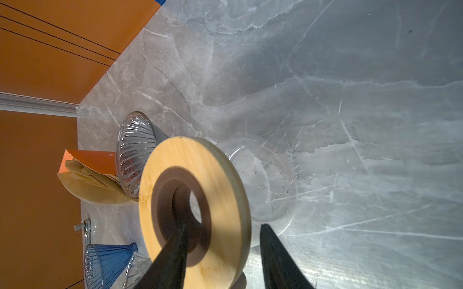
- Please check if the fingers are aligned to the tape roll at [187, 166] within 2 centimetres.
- No.
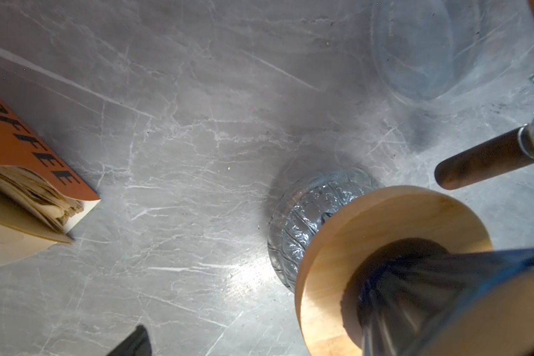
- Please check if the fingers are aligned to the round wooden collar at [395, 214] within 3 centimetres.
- No.
